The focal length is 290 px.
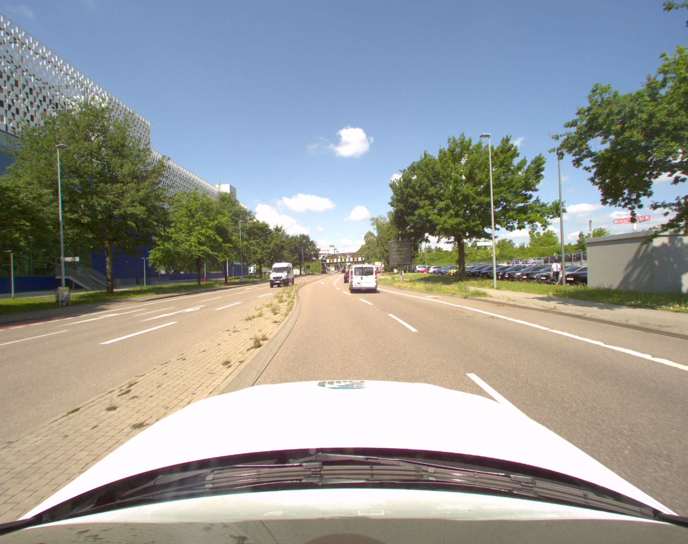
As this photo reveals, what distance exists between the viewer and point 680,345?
581cm

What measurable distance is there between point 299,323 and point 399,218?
23185mm

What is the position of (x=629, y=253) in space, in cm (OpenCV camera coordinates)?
(1334, -86, 1402)

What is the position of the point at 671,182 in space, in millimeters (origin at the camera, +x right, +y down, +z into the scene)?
(11100, -2995, 10199)

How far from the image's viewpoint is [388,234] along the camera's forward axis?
56342 mm

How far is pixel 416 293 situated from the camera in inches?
782

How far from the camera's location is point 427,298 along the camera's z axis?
15998 mm

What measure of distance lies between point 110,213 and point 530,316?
33.0 meters

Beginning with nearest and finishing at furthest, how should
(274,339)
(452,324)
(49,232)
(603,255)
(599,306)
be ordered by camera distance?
(274,339) → (452,324) → (599,306) → (603,255) → (49,232)

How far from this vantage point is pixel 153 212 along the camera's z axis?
26882mm

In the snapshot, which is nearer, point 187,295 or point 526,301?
point 526,301

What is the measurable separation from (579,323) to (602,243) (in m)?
10.6

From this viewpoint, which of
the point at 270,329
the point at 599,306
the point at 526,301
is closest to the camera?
the point at 270,329

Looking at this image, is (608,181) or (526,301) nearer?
(608,181)

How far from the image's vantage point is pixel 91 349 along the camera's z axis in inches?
256

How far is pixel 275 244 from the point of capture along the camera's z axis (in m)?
67.8

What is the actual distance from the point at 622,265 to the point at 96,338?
841 inches

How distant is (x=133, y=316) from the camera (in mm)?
12965

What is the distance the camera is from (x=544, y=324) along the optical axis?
26.8ft

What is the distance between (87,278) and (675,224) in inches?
2018

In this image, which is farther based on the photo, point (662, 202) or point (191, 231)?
point (191, 231)

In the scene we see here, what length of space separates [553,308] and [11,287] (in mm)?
46904

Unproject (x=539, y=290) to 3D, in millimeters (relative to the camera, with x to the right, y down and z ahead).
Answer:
(10296, 938, 15753)
